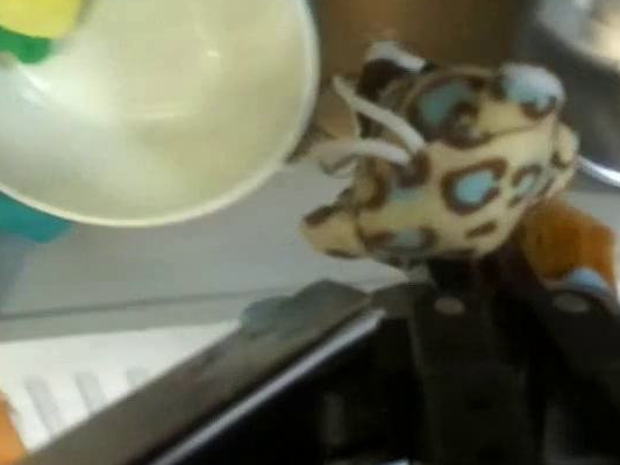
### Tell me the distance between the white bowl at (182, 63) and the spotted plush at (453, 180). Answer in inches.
Around 6.2 in

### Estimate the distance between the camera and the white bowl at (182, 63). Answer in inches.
Around 11.2 in

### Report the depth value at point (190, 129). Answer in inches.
Around 11.4 in

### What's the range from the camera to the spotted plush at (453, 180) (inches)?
Around 5.9 in

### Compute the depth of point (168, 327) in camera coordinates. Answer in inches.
Around 11.0 in

